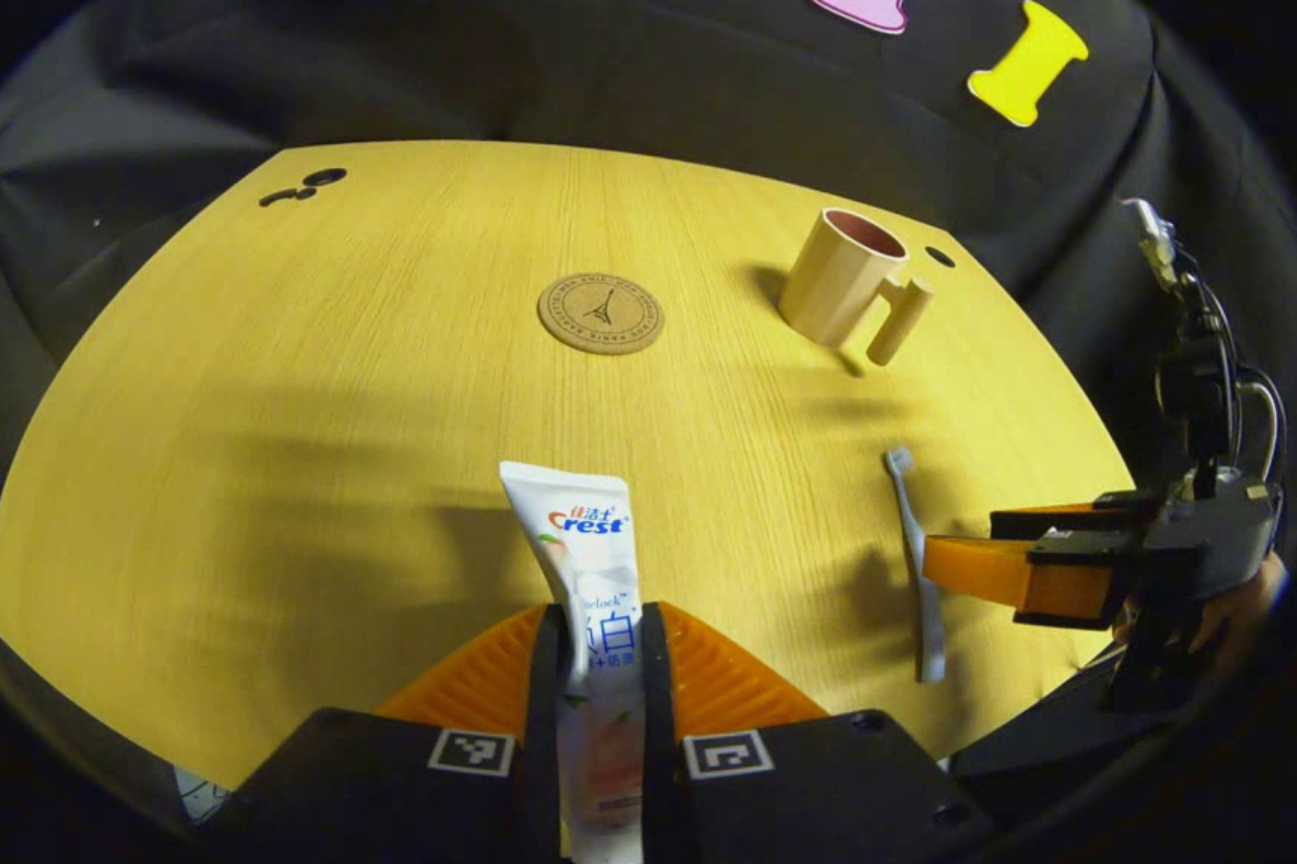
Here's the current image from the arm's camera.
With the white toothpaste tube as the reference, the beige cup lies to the right in the picture.
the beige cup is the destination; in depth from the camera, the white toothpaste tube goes farther
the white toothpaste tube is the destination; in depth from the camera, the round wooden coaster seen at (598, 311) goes closer
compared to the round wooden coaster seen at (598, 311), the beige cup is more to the right in this shot.
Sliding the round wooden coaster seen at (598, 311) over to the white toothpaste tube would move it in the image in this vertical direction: down.
